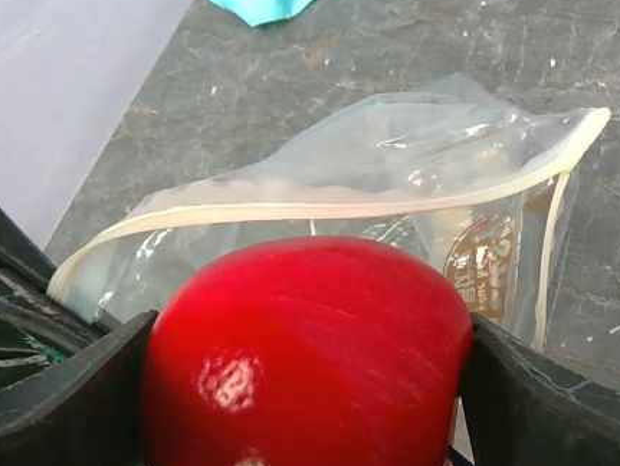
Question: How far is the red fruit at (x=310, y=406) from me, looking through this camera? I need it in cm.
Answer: about 9.5 centimeters

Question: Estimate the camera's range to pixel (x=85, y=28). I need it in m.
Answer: about 0.679 meters

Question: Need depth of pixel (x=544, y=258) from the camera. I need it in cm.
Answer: about 28.5 centimeters

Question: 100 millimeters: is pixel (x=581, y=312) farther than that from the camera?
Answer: yes

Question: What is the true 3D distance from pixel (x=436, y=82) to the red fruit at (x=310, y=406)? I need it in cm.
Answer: about 33.1 centimeters

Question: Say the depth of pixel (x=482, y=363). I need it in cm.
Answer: about 11.9 centimeters

